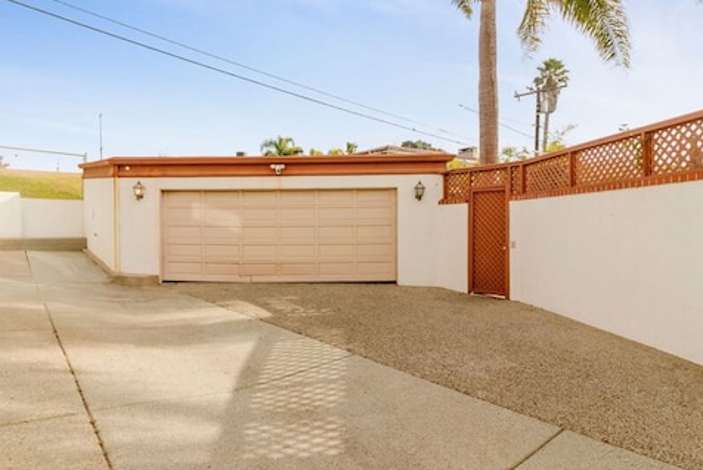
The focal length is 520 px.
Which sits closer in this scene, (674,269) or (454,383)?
(454,383)

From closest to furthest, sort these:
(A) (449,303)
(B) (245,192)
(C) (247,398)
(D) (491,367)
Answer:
(C) (247,398) → (D) (491,367) → (A) (449,303) → (B) (245,192)

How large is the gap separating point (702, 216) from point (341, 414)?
4293 mm

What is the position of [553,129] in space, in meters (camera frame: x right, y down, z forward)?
(10.53, -5.56, 28.21)

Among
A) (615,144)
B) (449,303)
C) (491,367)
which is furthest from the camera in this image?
(449,303)

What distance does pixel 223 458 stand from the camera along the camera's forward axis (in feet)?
10.3

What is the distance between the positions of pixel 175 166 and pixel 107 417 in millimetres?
8519

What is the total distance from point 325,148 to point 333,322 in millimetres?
26494

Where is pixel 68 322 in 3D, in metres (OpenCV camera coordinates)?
(-3.79, 1.18, 6.59)

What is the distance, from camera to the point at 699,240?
223 inches

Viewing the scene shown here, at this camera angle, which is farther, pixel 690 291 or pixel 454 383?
pixel 690 291

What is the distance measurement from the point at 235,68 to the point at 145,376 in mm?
17438

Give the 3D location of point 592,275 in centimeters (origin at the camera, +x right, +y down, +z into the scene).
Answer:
(336, 57, 755)

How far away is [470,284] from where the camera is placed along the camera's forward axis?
428 inches

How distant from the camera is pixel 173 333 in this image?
653cm

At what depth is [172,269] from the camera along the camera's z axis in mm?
11449

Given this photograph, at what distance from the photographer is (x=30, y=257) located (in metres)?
12.8

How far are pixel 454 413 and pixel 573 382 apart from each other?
1.55 m

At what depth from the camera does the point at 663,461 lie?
3.40 metres

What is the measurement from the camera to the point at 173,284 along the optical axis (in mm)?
11178

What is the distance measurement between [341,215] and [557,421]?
820 centimetres

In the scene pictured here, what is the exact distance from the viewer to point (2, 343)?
5.33 m
